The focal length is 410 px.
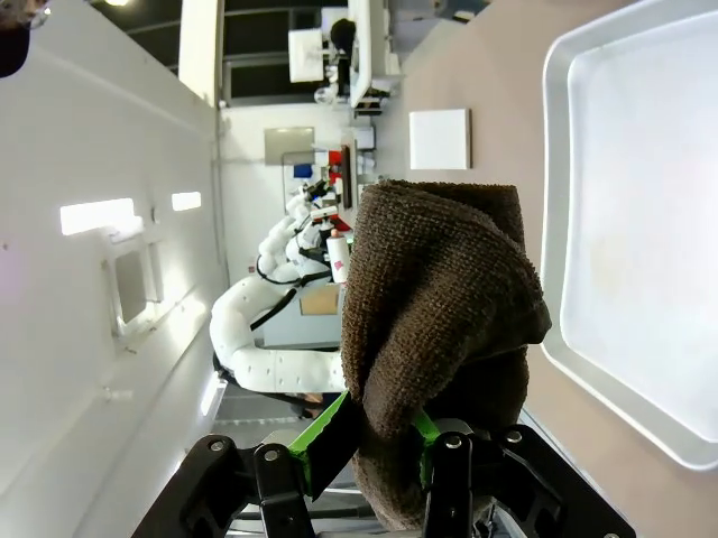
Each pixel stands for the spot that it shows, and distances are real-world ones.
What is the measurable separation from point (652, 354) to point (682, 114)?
208 millimetres

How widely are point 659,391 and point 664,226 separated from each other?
0.143 metres

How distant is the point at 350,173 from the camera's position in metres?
2.462

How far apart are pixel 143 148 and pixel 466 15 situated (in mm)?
2846

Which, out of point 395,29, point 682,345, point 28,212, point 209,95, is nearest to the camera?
point 682,345

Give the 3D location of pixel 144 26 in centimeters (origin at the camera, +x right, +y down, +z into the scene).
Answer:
(-286.3, -334.4, 418.2)

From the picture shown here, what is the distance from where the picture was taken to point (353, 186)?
8.183ft

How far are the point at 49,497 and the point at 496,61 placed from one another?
2.534 meters

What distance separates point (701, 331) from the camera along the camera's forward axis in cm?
23.7

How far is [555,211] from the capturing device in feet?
1.379

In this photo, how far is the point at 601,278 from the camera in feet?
1.213

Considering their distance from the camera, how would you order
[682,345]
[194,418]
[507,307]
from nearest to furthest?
1. [507,307]
2. [682,345]
3. [194,418]

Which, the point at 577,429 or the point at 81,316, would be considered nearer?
the point at 577,429

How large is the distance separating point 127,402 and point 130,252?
118.6cm

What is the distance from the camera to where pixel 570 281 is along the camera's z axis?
1.392ft

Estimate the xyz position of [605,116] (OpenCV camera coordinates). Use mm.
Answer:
(243, -160, 333)

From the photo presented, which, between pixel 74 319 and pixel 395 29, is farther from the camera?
pixel 395 29

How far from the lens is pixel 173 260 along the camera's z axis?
387.4 centimetres

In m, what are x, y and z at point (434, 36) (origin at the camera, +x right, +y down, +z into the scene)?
(0.565, -1.821, 2.689)

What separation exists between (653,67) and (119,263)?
325.1cm

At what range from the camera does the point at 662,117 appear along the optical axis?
258 mm

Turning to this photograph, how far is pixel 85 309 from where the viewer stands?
7.315 feet

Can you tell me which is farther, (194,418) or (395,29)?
(194,418)
